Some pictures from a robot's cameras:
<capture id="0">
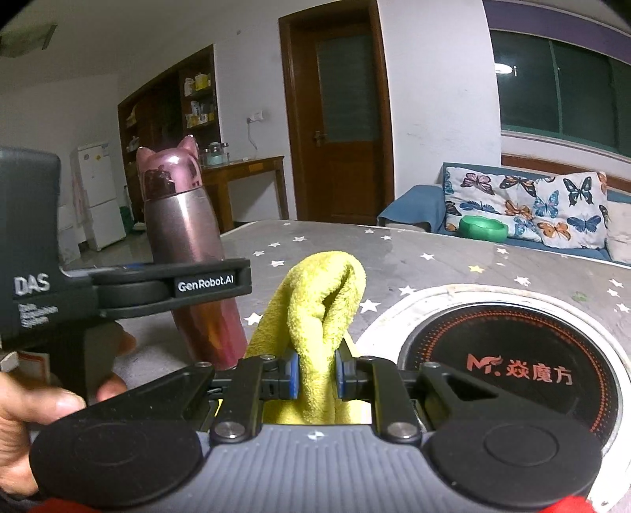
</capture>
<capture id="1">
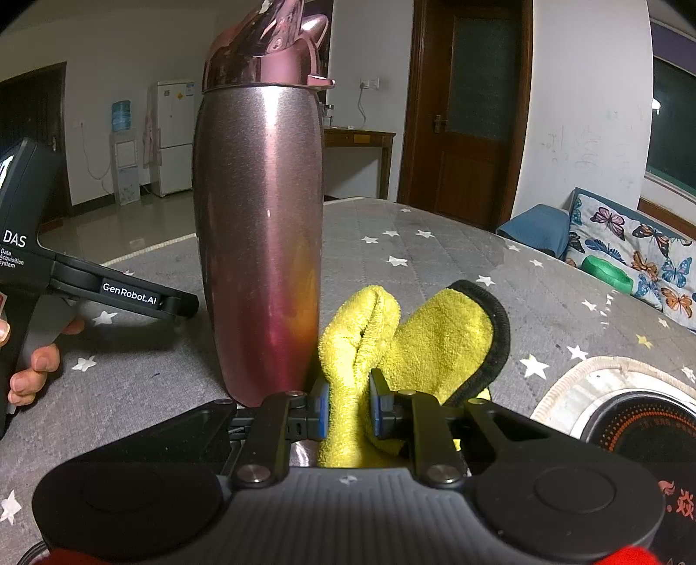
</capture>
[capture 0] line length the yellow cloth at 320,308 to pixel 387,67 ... 2.3 metres.
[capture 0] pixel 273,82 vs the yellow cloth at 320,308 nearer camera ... The yellow cloth at 320,308.
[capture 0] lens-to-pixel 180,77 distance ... 2.6 metres.
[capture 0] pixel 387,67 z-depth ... 1.7 metres.
